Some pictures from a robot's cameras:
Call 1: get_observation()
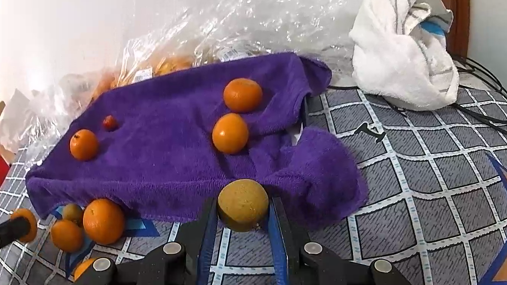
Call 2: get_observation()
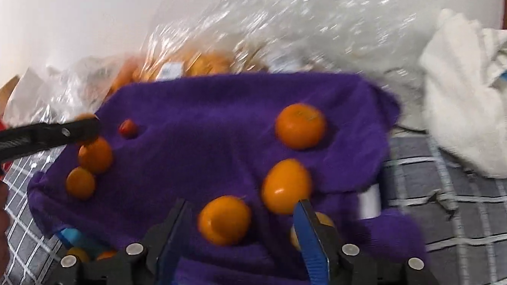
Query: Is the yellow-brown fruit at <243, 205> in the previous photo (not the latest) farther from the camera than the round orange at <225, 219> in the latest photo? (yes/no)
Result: No.
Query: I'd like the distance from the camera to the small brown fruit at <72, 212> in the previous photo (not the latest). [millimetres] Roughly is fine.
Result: Around 179 millimetres.
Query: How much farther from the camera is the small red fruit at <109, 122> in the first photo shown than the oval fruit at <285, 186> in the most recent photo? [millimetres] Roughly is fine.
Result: 151 millimetres.
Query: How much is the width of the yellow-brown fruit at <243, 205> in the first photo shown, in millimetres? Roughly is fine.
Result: Around 25 millimetres.
